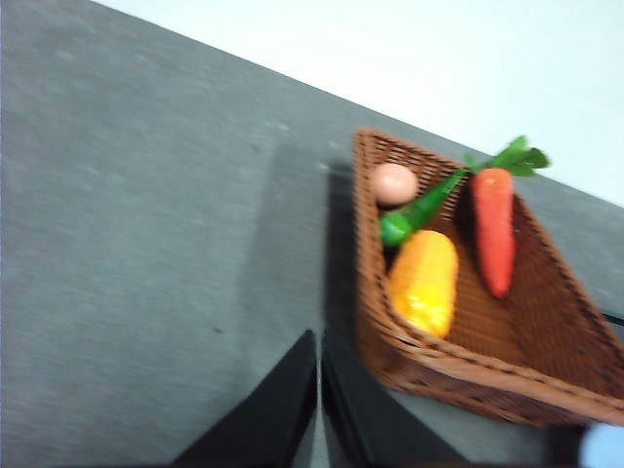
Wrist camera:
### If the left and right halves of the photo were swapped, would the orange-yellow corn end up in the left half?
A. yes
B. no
A

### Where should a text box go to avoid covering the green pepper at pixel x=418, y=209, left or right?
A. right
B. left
B

